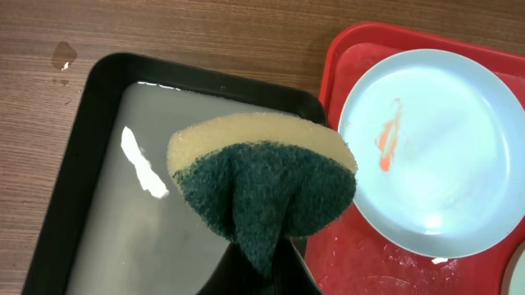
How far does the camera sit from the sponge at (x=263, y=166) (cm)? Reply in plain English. In this image, the depth of the sponge at (x=263, y=166) is roughly 7.0 cm.
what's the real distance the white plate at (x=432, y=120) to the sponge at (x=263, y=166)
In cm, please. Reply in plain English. The white plate at (x=432, y=120) and the sponge at (x=263, y=166) sit about 25.2 cm from each other.
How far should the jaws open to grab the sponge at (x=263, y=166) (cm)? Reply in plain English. Edge to edge, the sponge at (x=263, y=166) spans 4.3 cm.
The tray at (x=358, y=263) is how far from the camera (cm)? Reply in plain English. The z-distance from the camera to the tray at (x=358, y=263) is 23.5 cm.
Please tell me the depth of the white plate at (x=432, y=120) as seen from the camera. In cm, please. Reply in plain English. The distance between the lens and the white plate at (x=432, y=120) is 25.8 cm.
